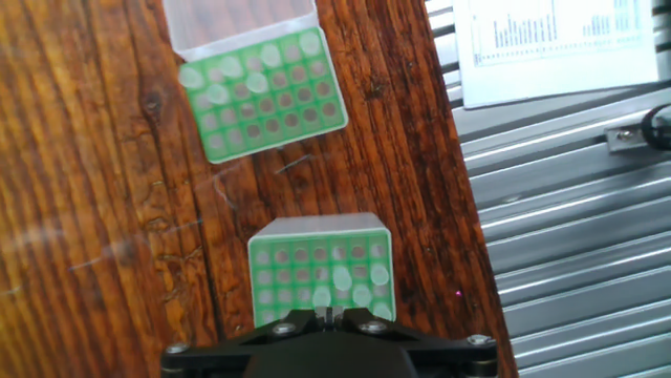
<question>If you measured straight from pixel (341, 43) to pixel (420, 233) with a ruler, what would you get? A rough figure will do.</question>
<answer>23 centimeters.</answer>
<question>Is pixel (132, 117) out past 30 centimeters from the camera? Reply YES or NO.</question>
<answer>YES.</answer>
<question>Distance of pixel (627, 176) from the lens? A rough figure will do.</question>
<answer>54 centimeters.</answer>
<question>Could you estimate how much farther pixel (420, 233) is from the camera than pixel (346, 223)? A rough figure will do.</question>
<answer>8 centimeters.</answer>
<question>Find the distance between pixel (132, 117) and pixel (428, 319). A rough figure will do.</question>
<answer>41 centimeters.</answer>
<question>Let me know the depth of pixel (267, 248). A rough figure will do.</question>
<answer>41 centimeters.</answer>
